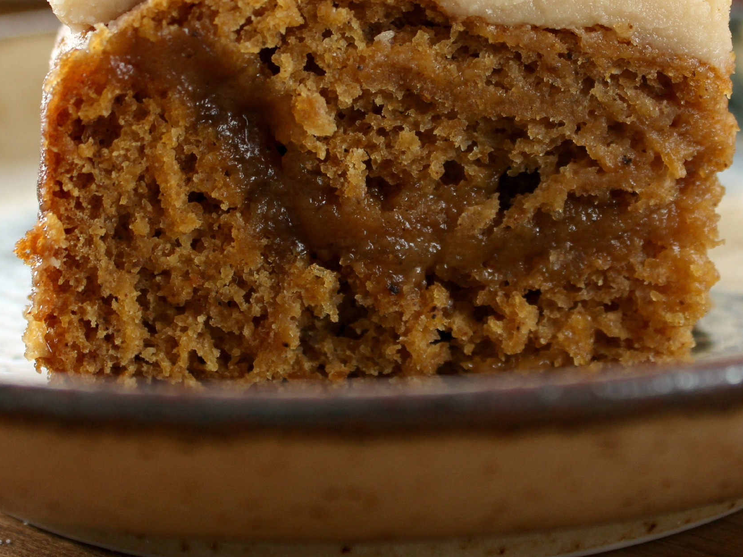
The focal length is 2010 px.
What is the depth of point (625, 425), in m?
0.146
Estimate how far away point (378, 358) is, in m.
0.188
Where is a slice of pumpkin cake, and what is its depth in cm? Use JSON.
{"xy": [375, 114], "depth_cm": 18.3}
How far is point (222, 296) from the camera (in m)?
0.185
